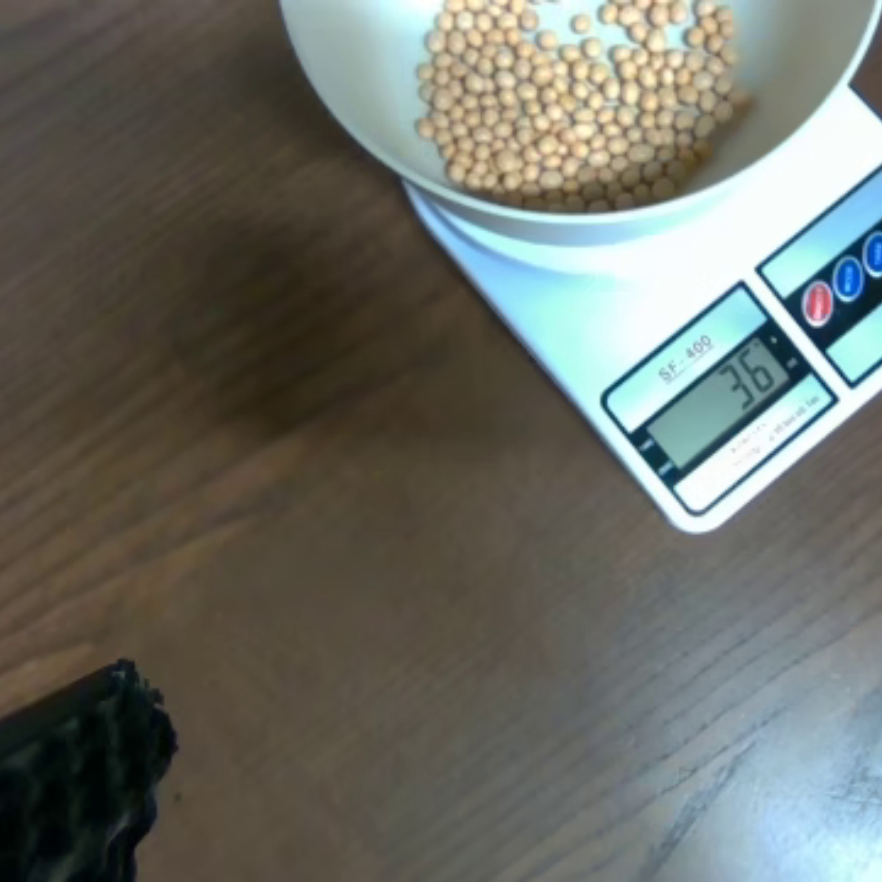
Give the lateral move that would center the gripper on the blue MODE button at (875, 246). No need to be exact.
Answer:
Right 12 cm
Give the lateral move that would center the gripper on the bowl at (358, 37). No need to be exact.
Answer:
Left 6 cm
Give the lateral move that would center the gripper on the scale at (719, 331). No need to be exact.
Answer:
Right 6 cm
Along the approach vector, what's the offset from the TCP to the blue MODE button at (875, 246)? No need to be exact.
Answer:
22 cm
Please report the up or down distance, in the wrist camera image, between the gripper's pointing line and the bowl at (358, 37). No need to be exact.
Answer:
Up 8 cm
